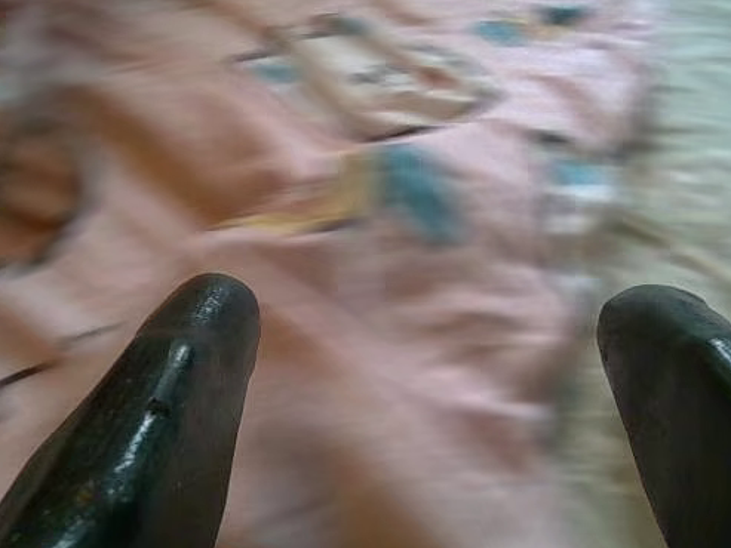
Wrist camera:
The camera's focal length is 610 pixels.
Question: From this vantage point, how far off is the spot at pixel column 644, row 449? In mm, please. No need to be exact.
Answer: 87

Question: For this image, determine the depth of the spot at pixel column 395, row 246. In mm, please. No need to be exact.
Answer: 215

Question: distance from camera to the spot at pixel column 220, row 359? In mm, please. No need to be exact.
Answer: 82

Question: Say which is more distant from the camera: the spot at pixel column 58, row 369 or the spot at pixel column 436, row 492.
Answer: spot at pixel column 58, row 369

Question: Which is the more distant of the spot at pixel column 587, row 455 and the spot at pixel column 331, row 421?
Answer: spot at pixel column 587, row 455

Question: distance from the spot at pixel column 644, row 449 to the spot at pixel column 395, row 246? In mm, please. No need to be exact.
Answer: 136

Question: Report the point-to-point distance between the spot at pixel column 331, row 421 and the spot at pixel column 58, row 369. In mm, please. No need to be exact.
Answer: 167

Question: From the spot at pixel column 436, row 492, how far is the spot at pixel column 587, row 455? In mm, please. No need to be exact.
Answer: 160

